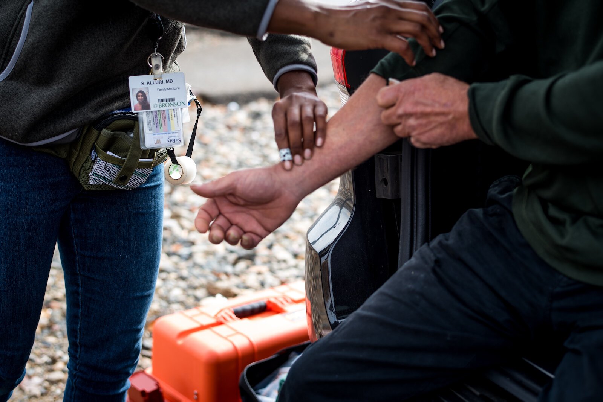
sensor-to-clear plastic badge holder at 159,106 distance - 1.46 m.
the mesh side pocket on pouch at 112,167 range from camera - 1.42 m.
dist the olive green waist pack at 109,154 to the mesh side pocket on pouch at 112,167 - 0.02 m.
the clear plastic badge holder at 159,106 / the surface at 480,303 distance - 0.56 m.
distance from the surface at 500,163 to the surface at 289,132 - 0.32 m.
